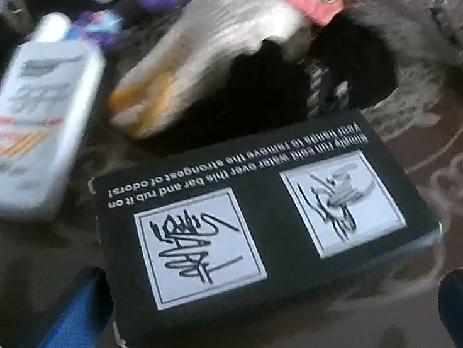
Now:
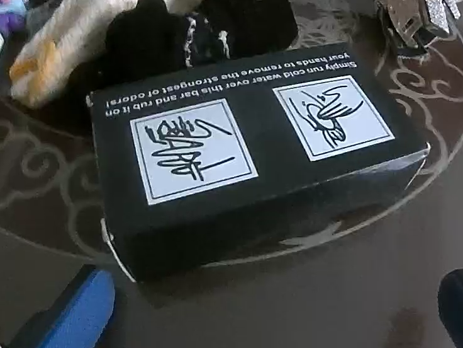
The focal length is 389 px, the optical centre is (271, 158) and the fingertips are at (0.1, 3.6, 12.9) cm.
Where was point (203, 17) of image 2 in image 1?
[325, 66]
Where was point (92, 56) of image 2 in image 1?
[210, 94]
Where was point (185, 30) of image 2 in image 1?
[309, 79]
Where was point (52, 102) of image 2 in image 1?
[159, 134]
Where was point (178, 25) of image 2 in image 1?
[301, 73]
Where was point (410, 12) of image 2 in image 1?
out of view
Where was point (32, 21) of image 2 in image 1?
[124, 44]
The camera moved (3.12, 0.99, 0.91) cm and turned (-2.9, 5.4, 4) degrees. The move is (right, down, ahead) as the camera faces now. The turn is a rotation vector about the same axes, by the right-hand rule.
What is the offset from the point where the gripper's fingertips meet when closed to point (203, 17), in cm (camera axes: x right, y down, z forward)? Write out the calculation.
In image 1: (325, 66)
Lens distortion: too large to triangulate
Depth ≈ 14.4 cm
Right of the camera ≈ -2.7 cm
Down from the camera ≈ -5.5 cm
Offset = (right, down, depth) − fingertips = (-2.7, -5.5, 14.4) − (0.1, 3.6, 12.9) = (-2.8, -9.1, 1.5) cm
Between the fingers? no
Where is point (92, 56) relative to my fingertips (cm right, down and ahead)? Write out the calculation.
In image 1: (210, 94)
Lens distortion: too large to triangulate
Depth ≈ 14.5 cm
Right of the camera ≈ -7.4 cm
Down from the camera ≈ -4.2 cm
Offset = (right, down, depth) − fingertips = (-7.4, -4.2, 14.5) − (0.1, 3.6, 12.9) = (-7.5, -7.8, 1.6) cm
Between the fingers? no
